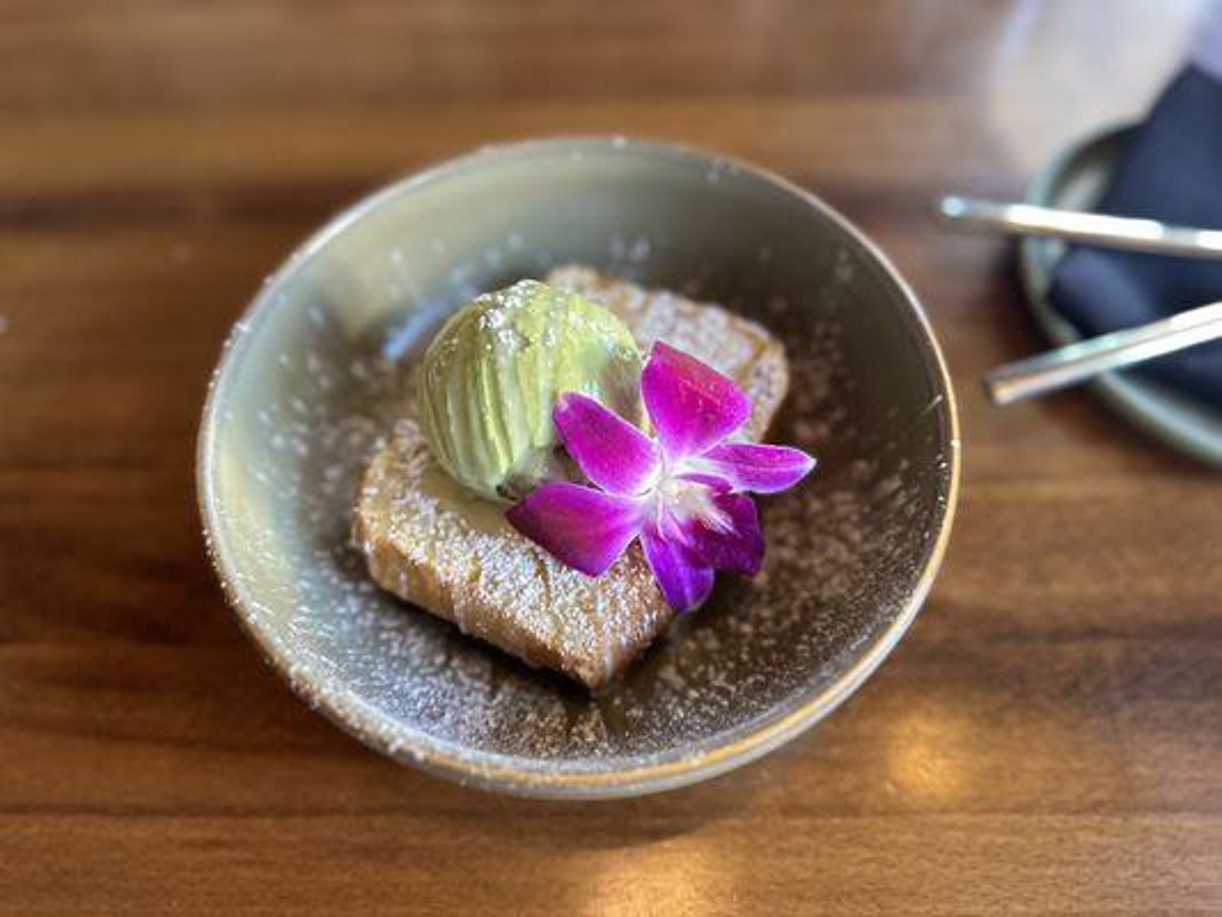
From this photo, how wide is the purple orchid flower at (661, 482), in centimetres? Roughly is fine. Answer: Side to side, the width of the purple orchid flower at (661, 482) is about 7 centimetres.
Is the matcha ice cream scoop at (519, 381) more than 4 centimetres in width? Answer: Yes.
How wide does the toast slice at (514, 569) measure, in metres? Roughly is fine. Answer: For the toast slice at (514, 569), the width is 0.08 metres.
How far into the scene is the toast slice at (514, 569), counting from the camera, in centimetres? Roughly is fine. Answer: The estimated depth of the toast slice at (514, 569) from the camera is 37 centimetres.
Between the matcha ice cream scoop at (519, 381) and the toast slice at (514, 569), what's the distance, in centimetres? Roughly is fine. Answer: distance from the matcha ice cream scoop at (519, 381) to the toast slice at (514, 569) is roughly 4 centimetres
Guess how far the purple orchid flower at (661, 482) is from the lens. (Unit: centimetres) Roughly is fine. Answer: The purple orchid flower at (661, 482) lies at roughly 37 centimetres from the camera.
